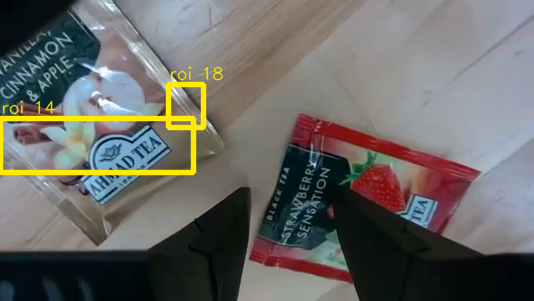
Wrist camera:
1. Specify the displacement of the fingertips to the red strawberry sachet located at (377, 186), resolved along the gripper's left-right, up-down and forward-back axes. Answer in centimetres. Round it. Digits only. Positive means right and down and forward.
+3, -1, +0
